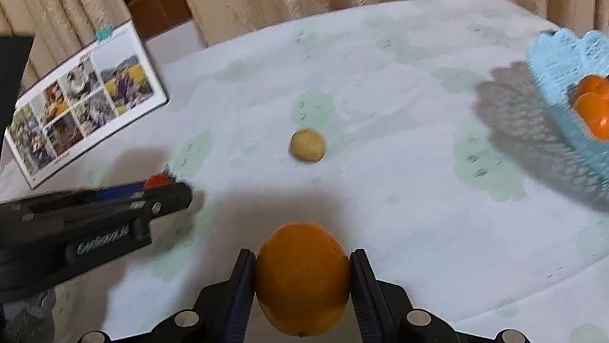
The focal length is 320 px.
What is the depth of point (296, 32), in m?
0.462
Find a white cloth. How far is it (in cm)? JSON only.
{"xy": [446, 172], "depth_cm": 19.5}
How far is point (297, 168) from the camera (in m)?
0.241
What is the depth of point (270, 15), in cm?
64.4
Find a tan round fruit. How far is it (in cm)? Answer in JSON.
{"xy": [307, 146], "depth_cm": 23.0}
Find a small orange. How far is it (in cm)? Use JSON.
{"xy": [301, 273], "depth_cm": 10.4}
